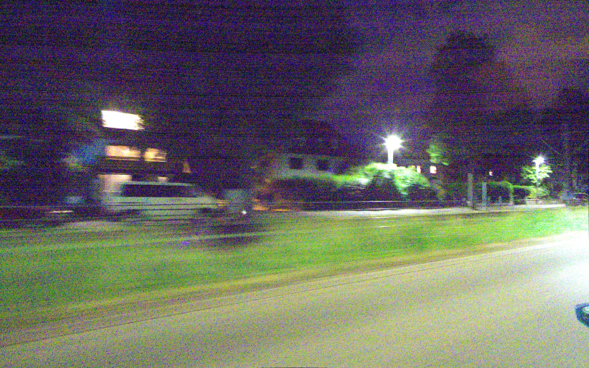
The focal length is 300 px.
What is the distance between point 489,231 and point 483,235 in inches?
25.6

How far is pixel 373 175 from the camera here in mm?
27692

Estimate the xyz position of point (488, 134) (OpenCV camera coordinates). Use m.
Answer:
(16.02, -4.12, 25.25)

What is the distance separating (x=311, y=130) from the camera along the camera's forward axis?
39.9 meters

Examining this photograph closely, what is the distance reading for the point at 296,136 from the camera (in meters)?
16.1

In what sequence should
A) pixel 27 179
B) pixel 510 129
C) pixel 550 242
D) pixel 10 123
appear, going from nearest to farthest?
pixel 550 242 → pixel 10 123 → pixel 27 179 → pixel 510 129

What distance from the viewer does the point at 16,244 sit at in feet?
23.6

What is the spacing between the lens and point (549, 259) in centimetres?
649

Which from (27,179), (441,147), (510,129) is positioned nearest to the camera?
(27,179)

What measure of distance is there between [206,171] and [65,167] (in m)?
7.88

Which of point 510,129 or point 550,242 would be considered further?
point 510,129

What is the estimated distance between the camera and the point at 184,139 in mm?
19897

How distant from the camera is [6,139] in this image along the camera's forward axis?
14831mm

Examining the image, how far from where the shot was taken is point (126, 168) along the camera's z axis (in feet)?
84.8

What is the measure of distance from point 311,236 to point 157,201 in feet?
30.5

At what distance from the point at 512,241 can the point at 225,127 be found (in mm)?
11677

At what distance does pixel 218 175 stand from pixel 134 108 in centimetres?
931

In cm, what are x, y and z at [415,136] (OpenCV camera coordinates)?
(2524, -1016, 6399)

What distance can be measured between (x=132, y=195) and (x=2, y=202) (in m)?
3.90

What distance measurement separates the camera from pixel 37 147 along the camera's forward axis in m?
15.6

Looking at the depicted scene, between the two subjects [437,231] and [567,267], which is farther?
[437,231]

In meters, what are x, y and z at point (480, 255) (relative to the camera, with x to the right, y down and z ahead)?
(4.07, 1.48, 6.69)

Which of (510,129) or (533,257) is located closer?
(533,257)
